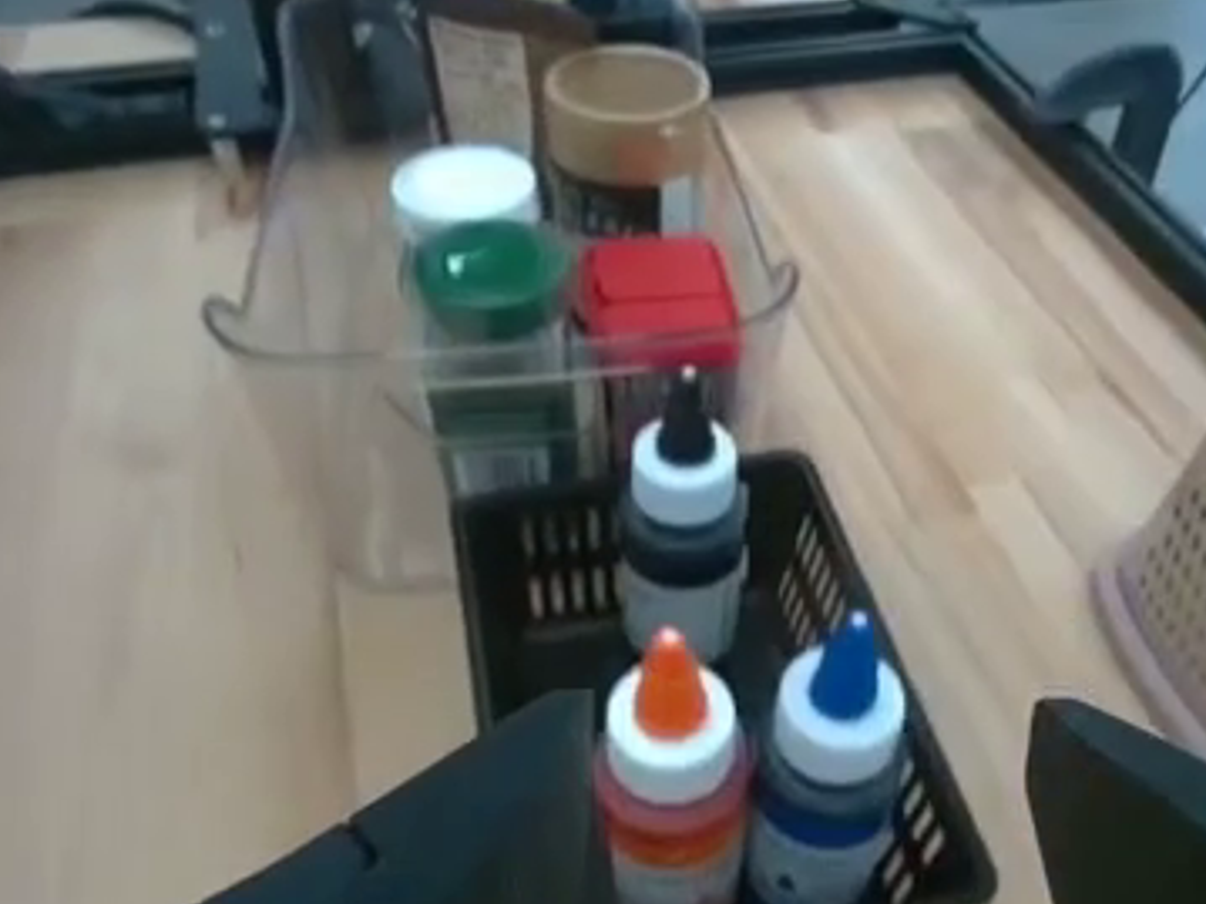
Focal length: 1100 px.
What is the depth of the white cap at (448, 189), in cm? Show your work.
True size ≈ 4.5 cm
Edge pixels: (395, 199), (537, 174)
Size in the image = √((537 − 395)² + (199 − 174)²) = 144 px
Distance = focal length × true size / size in the image = 1100 × 4.5 / 144 = 34.4 cm
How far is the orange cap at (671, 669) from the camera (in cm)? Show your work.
True size ≈ 2.2 cm
Edge pixels: (671, 630), (671, 737)
Size in the image = 737 − 630 = 107 px
Distance = focal length × true size / size in the image = 1100 × 2.2 / 107 = 22.6 cm
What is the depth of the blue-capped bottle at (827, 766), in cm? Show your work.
True size ≈ 2.9 cm
Edge pixels: (764, 757), (897, 777)
Size in the image = √((897 − 764)² + (777 − 757)²) = 134 px
Distance = focal length × true size / size in the image = 1100 × 2.9 / 134 = 23.8 cm
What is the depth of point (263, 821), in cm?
31.5
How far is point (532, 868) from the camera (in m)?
0.085
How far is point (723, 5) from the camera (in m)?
0.704
